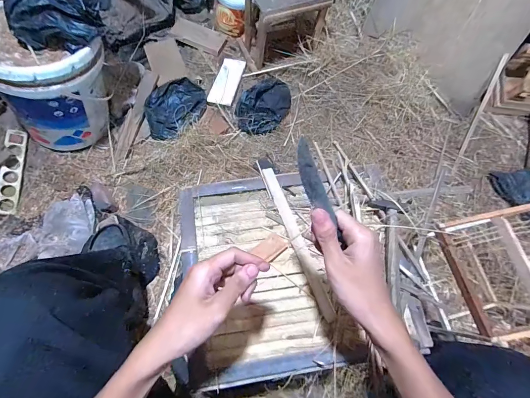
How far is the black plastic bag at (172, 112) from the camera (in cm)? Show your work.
Endpoints: (174, 79), (174, 138)
Real size ≈ 20.8 cm
Apparent size = 138 − 79 = 59 px
Focal length ≈ 310 px
Distance from the camera = focal length × real size ÷ apparent size = 310 × 20.8 ÷ 59 = 109.3 cm
